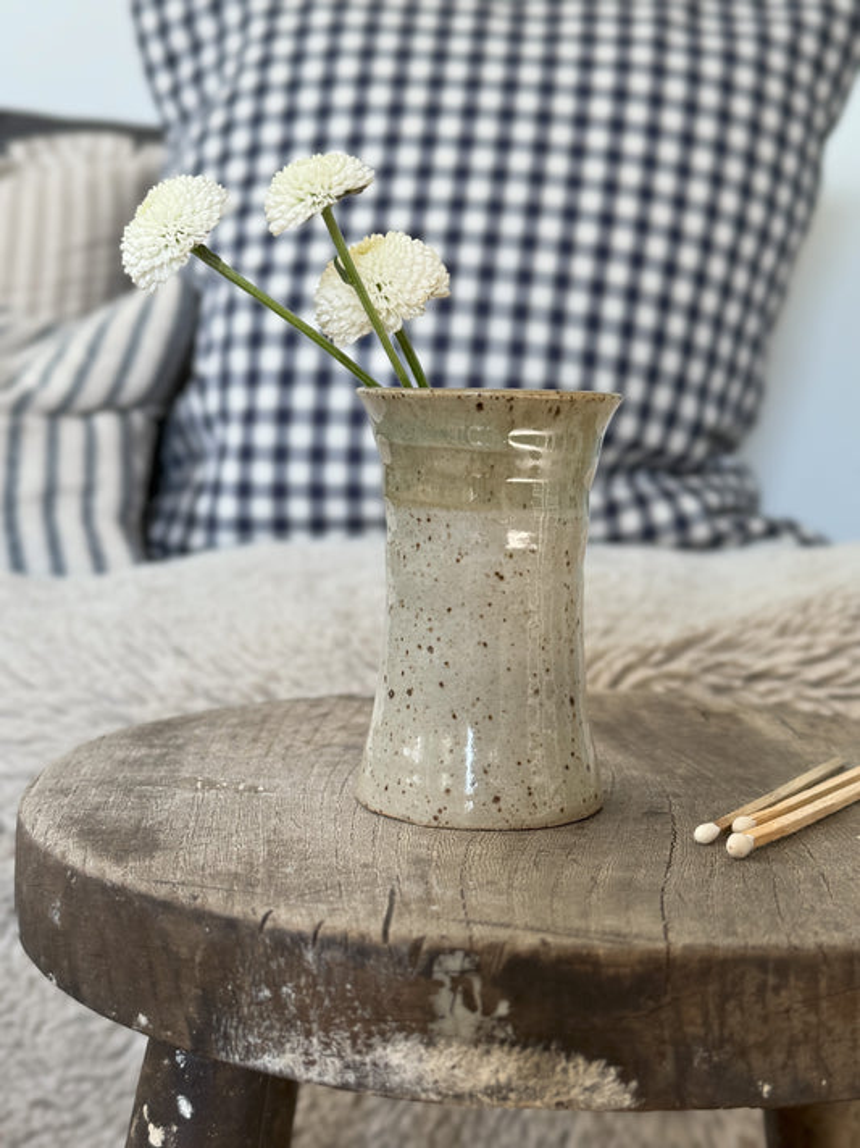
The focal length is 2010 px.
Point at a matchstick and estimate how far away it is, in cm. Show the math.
Position in the image: (768, 800)
Edge pixels: (694, 837), (844, 759)
Apparent size = √((844 - 694)² + (837 - 759)²) = 169 px
Actual size ≈ 5.4 cm
Depth = focal length × actual size / apparent size = 2010 × 5.4 / 169 = 64.2 cm
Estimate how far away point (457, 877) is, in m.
0.57
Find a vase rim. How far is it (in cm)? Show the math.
Position in the image: (486, 393)
Edge pixels: (357, 389), (622, 396)
Apparent size = √((622 - 357)² + (396 - 389)²) = 265 px
Actual size ≈ 7.8 cm
Depth = focal length × actual size / apparent size = 2010 × 7.8 / 265 = 59.2 cm
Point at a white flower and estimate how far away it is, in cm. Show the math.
Position in the image: (384, 284)
Edge pixels: (317, 322), (438, 255)
Apparent size = √((438 - 317)² + (322 - 255)²) = 138 px
Actual size ≈ 4.2 cm
Depth = focal length × actual size / apparent size = 2010 × 4.2 / 138 = 61.2 cm
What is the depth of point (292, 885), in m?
0.56
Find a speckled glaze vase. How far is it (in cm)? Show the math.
Position in the image: (483, 607)
Edge pixels: (476, 827), (489, 391)
Apparent size = √((489 - 476)² + (827 - 391)²) = 436 px
Actual size ≈ 13.3 cm
Depth = focal length × actual size / apparent size = 2010 × 13.3 / 436 = 61.3 cm
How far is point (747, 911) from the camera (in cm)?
55.1
